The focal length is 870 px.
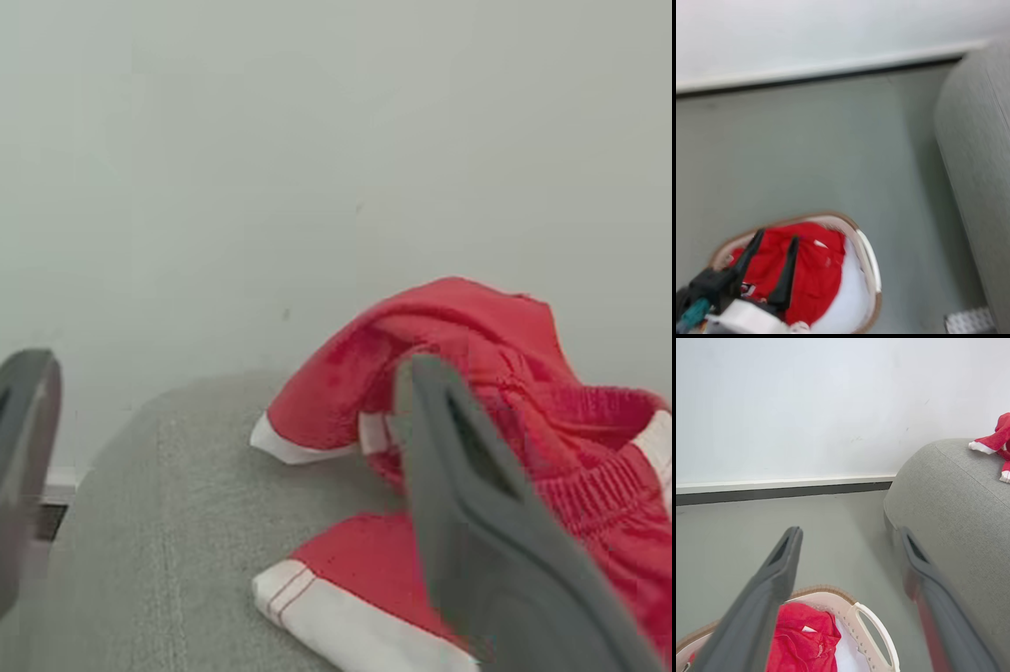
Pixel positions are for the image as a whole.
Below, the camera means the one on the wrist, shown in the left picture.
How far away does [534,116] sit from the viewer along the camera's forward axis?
25.72 inches

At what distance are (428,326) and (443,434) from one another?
21.5 centimetres

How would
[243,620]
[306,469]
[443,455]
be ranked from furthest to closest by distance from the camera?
[306,469] → [243,620] → [443,455]

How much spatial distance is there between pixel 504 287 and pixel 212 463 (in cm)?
40.9

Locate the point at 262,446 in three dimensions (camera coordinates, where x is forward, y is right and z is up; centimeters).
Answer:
(34.8, -3.1, -4.5)

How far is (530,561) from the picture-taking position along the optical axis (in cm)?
7.9

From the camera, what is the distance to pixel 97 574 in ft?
1.156

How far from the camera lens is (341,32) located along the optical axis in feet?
1.935

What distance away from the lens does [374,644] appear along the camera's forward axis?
0.896ft

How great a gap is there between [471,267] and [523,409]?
1.463ft

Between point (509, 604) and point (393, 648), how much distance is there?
206 millimetres

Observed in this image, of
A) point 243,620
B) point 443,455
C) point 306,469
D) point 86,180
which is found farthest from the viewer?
point 86,180

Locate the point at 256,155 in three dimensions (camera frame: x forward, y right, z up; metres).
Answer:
(0.619, -0.059, 0.132)

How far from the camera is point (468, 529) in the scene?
0.084m

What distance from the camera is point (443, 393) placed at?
0.101 m

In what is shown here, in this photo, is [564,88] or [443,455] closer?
[443,455]

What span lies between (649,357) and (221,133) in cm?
43.6

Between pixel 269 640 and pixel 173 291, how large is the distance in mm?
405

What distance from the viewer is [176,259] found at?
643mm

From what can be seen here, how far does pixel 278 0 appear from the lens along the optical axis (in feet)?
1.868

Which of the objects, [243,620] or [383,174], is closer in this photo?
[243,620]

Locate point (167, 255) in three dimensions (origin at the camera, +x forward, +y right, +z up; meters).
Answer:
(0.640, -0.129, 0.061)
